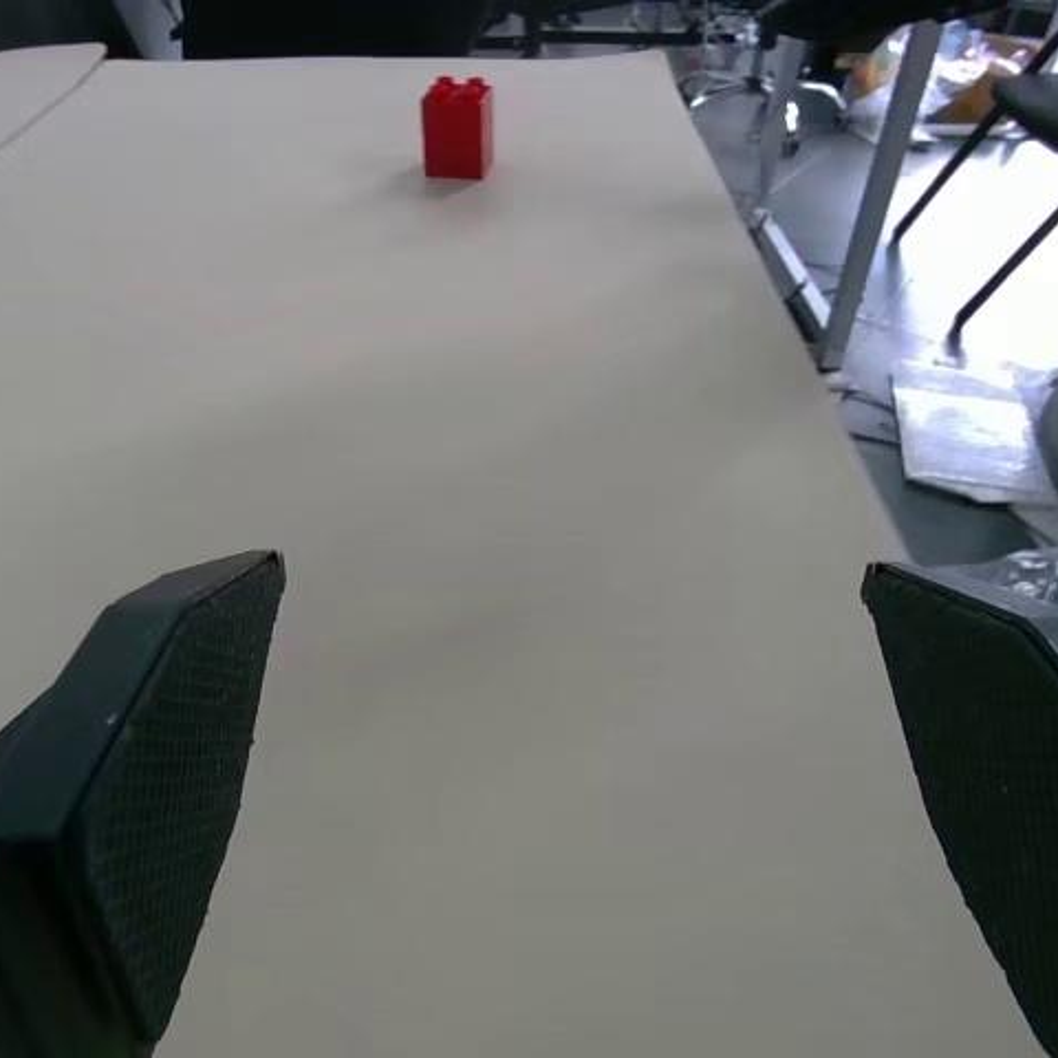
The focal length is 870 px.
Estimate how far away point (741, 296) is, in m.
0.39
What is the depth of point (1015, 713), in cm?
7.3
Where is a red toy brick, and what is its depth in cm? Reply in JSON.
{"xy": [459, 124], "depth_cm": 46.2}
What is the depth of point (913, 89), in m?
1.16
